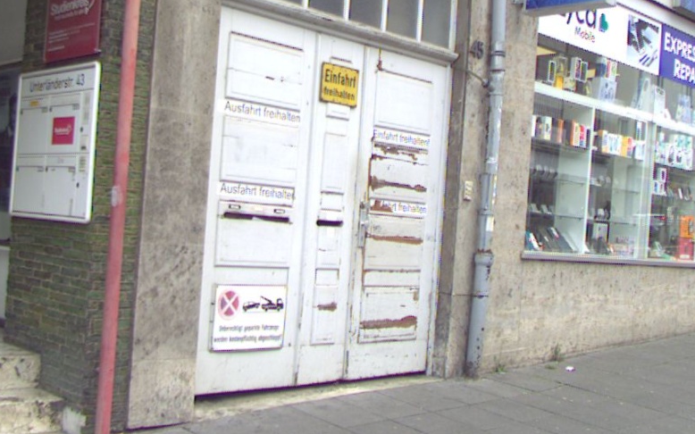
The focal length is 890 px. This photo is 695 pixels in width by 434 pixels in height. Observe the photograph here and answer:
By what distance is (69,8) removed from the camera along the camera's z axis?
4.77 metres

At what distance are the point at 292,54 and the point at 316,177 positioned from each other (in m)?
0.79

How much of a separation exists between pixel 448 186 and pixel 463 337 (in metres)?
1.10

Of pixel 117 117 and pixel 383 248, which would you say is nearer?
pixel 117 117

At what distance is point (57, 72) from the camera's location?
4.90 metres

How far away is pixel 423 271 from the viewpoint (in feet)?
21.9

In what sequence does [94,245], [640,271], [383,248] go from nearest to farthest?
[94,245] → [383,248] → [640,271]

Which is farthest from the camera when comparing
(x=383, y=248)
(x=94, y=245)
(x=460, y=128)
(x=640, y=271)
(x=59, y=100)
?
(x=640, y=271)

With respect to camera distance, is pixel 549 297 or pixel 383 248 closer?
pixel 383 248

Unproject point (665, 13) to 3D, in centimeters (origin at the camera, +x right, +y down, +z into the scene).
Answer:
(308, -192, 901)

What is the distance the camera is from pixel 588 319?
26.7 ft

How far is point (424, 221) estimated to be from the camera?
6.67m

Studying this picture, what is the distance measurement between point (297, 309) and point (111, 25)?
85.6 inches

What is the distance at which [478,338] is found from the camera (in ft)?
22.3

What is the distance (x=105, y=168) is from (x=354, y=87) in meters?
2.10

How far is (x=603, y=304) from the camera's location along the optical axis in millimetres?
8292

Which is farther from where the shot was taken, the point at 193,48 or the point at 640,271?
the point at 640,271

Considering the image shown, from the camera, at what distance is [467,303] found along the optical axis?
269 inches

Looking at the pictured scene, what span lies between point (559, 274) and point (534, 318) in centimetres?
47

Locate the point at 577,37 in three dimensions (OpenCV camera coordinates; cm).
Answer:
(195, -149, 785)

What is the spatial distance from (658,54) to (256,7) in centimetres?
502

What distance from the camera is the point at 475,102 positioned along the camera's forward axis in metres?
6.81

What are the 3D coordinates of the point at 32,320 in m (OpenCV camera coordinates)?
(-1.85, 0.58, 5.05)
